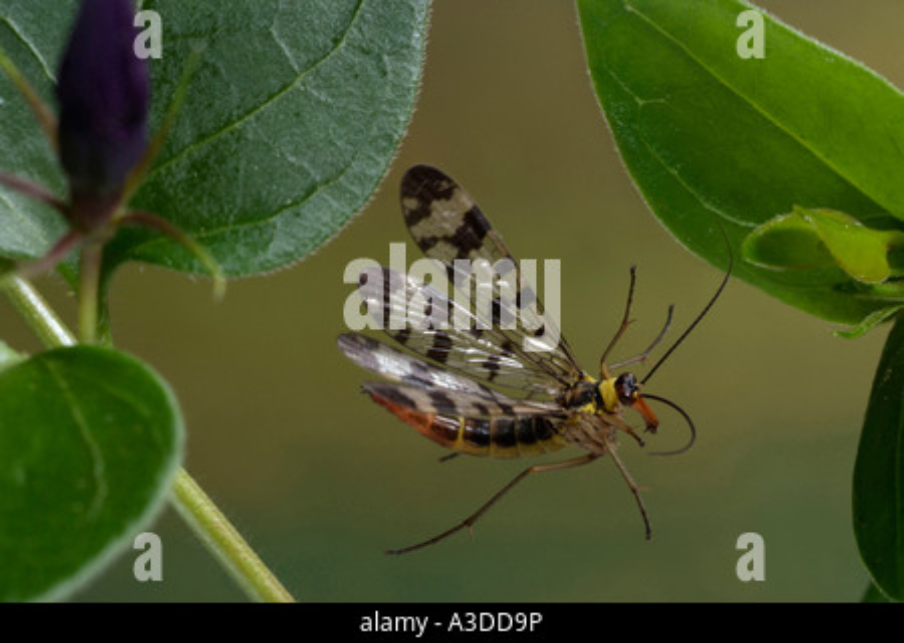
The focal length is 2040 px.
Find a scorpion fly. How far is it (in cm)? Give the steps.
Pixel: (491, 354)
Opposite edges: (366, 270), (647, 519)
Span in pixels = sqrt((647 - 366)^2 + (519 - 270)^2) = 375 px
Actual span: about 1.9 cm
Distance from the camera = focal length * actual span / span in pixels = 2040 * 1.9 / 375 = 10.3 cm
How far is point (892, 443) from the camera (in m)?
0.12
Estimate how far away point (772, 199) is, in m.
0.12
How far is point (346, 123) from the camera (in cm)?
10.4
